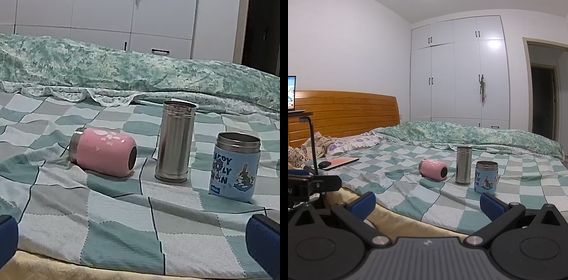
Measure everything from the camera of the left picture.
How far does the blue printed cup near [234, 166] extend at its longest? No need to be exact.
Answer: 12 cm
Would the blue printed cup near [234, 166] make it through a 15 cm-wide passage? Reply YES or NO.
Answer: YES
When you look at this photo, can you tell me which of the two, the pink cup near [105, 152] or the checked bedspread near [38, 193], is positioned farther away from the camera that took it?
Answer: The pink cup
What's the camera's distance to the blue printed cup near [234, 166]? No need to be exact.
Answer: 58 cm
